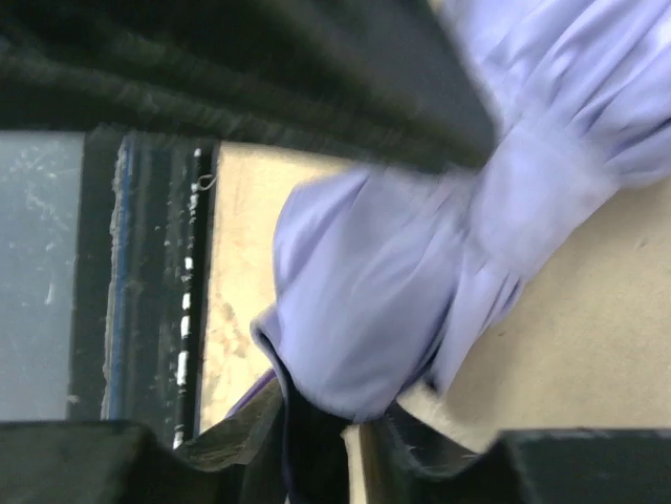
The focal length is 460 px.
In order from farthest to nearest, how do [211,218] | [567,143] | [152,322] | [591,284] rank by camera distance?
1. [152,322]
2. [211,218]
3. [591,284]
4. [567,143]

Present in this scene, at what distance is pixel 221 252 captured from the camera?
0.766 ft

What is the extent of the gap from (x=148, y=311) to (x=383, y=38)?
238 mm

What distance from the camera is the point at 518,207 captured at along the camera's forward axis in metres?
0.091

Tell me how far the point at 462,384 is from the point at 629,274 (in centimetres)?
6.5

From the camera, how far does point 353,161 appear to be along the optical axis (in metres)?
0.071

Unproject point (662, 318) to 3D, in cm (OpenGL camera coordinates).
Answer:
(9.4, -1.9, -13.0)

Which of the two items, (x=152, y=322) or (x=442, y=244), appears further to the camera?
(x=152, y=322)

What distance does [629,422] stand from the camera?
134mm

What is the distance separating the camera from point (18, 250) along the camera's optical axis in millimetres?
349

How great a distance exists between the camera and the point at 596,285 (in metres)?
0.140

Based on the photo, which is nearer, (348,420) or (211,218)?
(348,420)

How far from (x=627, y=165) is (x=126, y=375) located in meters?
0.273

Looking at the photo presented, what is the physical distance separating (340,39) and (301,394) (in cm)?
8.2

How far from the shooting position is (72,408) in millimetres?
303

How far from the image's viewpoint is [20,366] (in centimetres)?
34.6

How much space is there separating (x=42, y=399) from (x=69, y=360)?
5.4 centimetres

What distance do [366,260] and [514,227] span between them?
0.032m

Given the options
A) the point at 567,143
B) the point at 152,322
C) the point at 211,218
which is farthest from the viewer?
the point at 152,322

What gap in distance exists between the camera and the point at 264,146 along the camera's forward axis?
0.063 metres

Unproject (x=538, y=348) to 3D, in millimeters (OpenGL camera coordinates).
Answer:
(66, -31, -149)

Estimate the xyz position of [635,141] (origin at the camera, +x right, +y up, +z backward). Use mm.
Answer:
(60, 22, -90)

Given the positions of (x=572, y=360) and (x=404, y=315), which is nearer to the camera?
(x=404, y=315)
